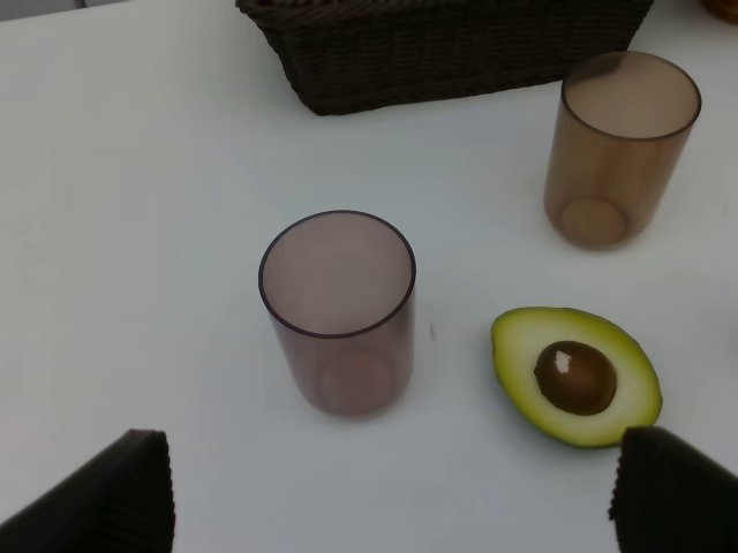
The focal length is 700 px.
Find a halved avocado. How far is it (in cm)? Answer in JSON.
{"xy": [575, 373], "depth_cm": 34.1}
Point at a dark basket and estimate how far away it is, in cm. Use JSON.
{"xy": [461, 47], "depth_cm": 48.1}
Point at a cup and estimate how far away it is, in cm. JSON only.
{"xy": [337, 310], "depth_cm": 39.5}
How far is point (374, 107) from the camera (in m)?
0.52
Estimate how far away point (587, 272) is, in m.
0.43
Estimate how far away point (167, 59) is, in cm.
57.0
